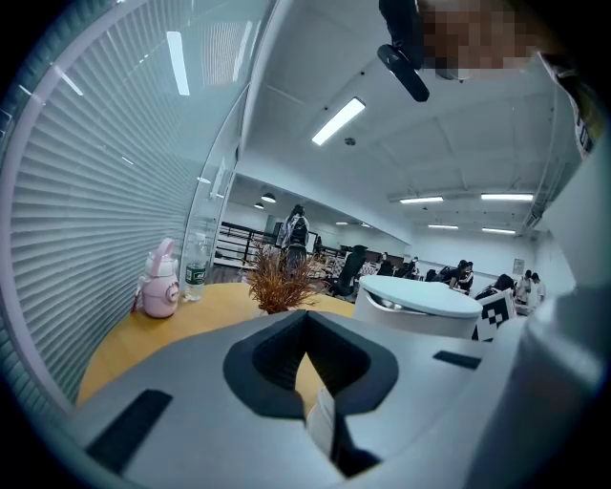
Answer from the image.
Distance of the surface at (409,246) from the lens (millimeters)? 5361
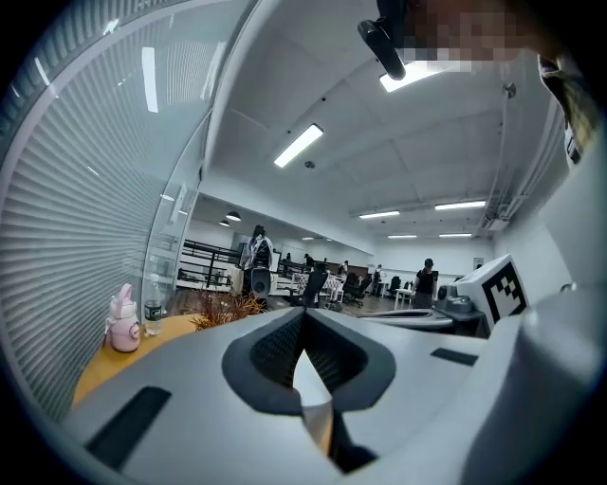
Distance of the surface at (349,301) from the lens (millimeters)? 4294
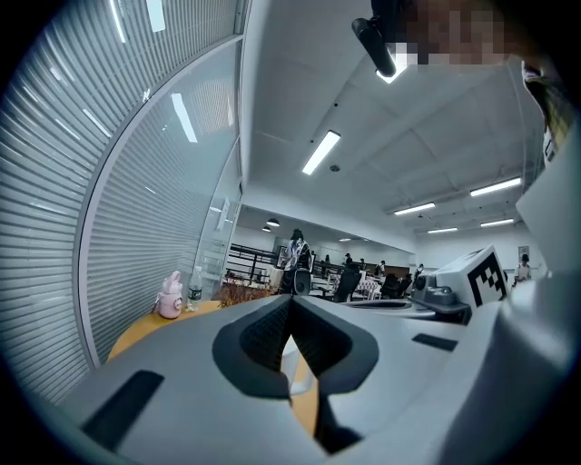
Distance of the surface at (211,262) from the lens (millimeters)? 1814
